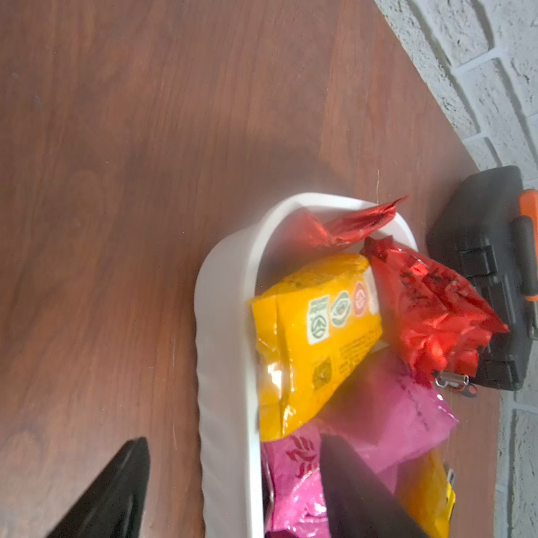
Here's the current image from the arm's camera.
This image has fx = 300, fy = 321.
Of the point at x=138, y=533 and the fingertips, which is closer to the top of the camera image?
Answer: The fingertips are closer to the top edge than the point at x=138, y=533.
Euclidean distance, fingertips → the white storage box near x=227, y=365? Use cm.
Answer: The straight-line distance between the gripper tips and the white storage box is 4.4 cm.
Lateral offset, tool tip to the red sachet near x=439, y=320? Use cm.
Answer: Lining my fingers up with the red sachet near x=439, y=320 takes a sideways move of 10.6 cm right.
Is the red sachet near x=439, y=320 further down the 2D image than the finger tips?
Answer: No.
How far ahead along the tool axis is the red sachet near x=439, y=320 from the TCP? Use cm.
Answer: The axial distance from the jaws to the red sachet near x=439, y=320 is 6.9 cm.
